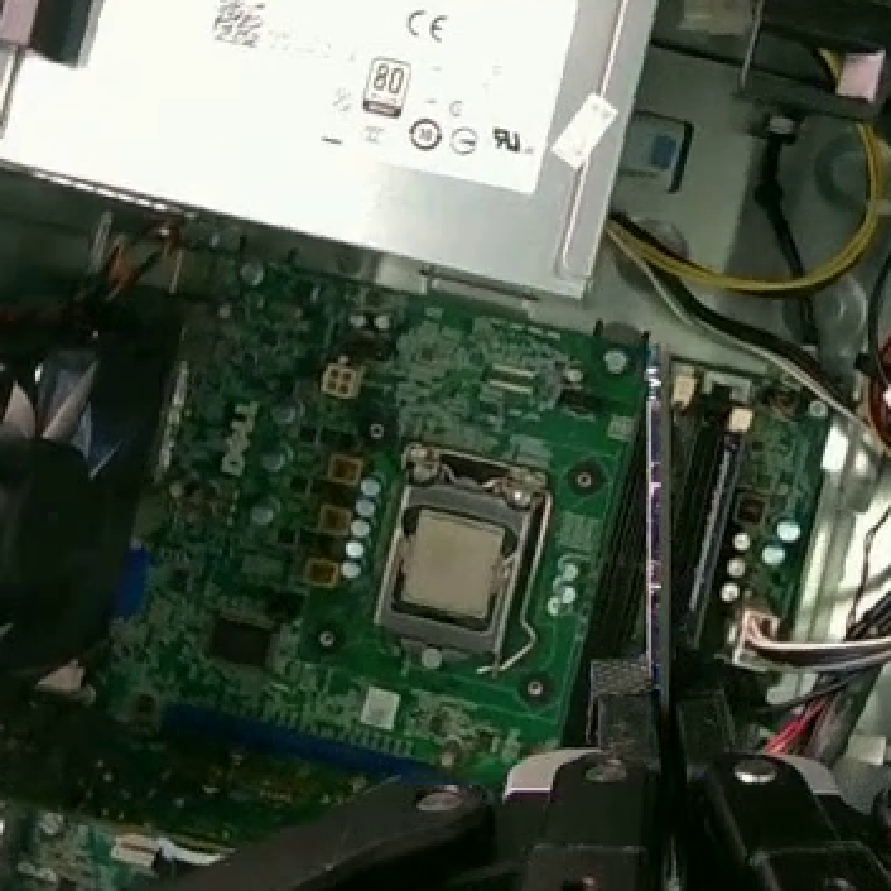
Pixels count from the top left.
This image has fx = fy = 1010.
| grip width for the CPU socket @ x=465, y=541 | 4.7 centimetres |
